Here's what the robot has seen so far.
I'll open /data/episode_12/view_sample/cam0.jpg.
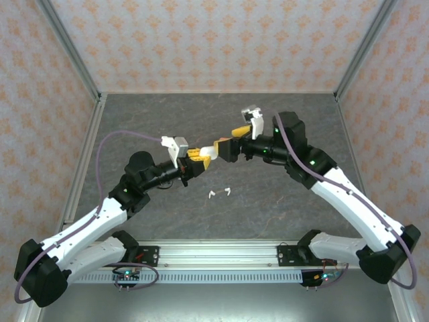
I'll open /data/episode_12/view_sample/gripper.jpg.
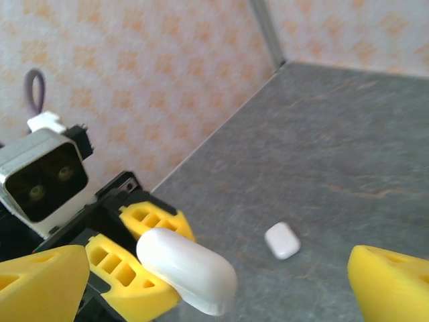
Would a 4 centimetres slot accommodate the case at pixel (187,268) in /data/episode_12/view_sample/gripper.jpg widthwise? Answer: Yes.
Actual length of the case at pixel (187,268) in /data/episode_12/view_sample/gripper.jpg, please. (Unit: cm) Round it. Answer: 6 centimetres.
